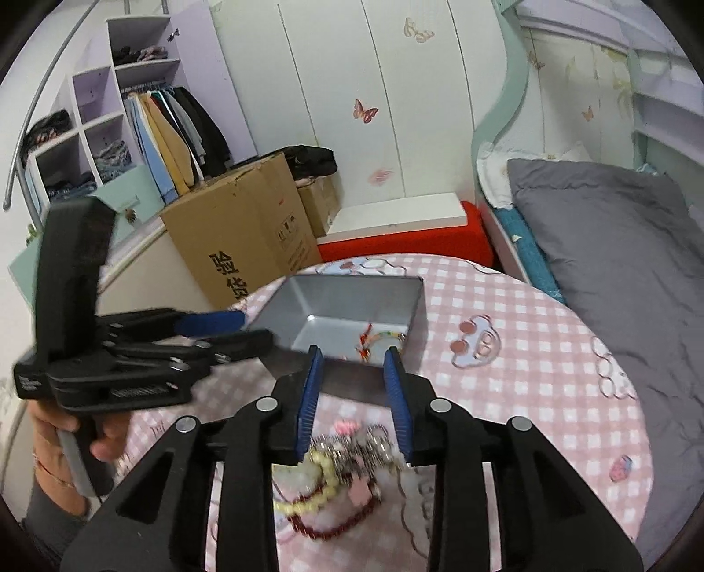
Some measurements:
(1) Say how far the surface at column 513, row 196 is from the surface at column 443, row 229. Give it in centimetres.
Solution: about 34.0 cm
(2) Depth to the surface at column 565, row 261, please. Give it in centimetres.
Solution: about 56.1 cm
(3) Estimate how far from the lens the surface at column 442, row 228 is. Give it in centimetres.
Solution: about 108.8 cm
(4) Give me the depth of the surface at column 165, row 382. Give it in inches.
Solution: about 3.7 in
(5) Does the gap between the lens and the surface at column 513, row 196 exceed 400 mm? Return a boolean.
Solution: true
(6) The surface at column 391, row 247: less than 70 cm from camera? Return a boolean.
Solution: false
